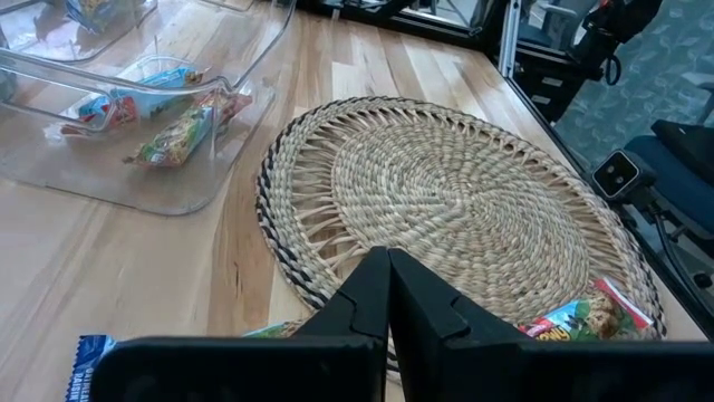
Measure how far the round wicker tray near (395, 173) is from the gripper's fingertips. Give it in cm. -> 24.9 cm.
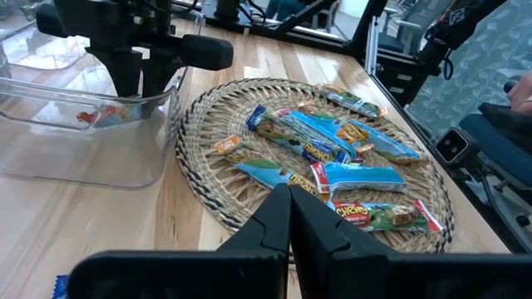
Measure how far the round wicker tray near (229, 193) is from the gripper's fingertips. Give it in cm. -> 15.2 cm.
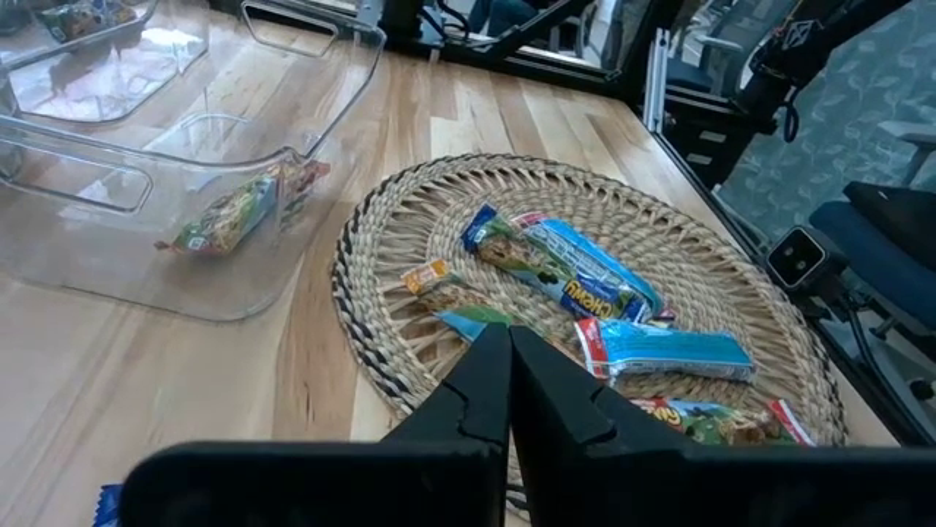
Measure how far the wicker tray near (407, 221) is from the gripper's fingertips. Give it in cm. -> 23.4 cm.
